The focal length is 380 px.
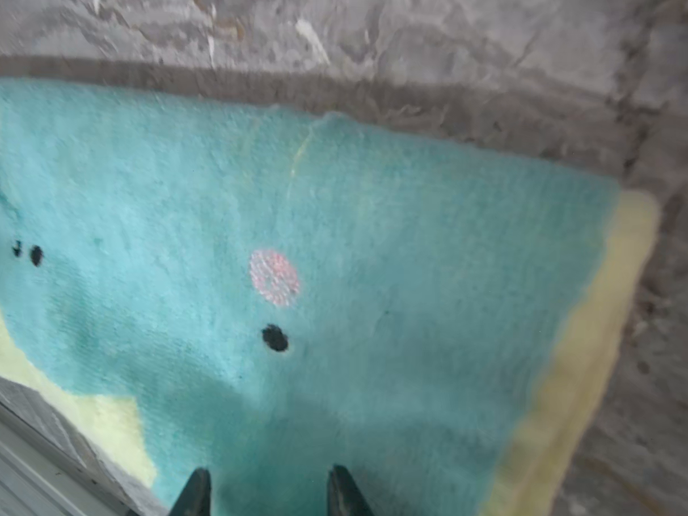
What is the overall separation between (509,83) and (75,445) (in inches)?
9.52

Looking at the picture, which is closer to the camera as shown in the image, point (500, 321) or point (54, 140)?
point (500, 321)

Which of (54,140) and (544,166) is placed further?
(54,140)

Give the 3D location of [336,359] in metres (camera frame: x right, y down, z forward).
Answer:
(-0.003, 0.025, 0.099)

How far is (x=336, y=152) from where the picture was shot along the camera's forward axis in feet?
0.296

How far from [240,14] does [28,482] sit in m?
0.306

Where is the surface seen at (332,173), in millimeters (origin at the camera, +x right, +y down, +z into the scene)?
(-4, -18, 91)

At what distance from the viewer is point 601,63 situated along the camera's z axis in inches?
3.28

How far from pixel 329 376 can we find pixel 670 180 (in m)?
0.078

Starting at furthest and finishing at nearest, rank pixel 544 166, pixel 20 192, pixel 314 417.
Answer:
pixel 20 192, pixel 314 417, pixel 544 166

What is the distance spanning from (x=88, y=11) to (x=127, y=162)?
5.8 centimetres

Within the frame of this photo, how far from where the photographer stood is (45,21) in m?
0.127

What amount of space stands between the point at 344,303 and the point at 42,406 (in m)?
0.207

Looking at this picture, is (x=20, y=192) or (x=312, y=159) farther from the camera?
(x=20, y=192)

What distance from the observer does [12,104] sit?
0.119 metres

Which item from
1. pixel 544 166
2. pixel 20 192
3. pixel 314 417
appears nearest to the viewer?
pixel 544 166

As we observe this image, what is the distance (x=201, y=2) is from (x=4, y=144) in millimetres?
92

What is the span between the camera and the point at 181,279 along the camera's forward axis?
0.355 feet

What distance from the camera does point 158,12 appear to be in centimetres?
11.1

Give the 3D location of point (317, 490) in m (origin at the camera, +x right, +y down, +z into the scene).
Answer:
(-0.008, 0.059, 0.102)

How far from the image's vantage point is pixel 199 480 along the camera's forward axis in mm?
79

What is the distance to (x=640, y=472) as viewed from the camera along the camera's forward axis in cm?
9.6

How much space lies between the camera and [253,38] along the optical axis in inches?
4.06
